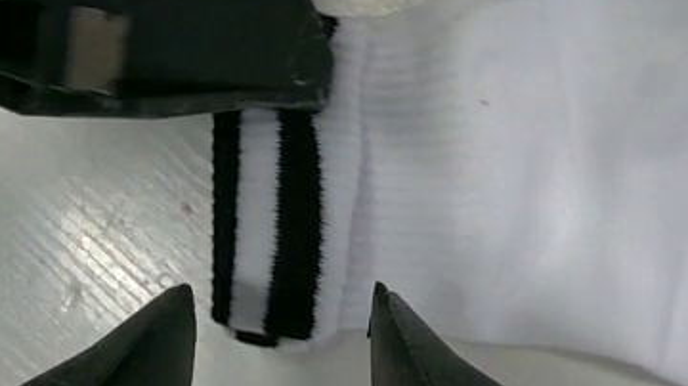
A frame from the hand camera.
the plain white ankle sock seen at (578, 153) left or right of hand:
right
